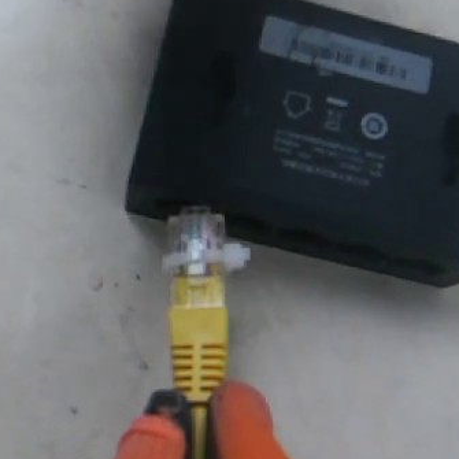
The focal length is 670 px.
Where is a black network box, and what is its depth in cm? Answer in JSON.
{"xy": [324, 122], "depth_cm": 14.7}
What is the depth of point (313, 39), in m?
0.15
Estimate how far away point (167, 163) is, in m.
0.14
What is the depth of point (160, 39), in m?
0.17
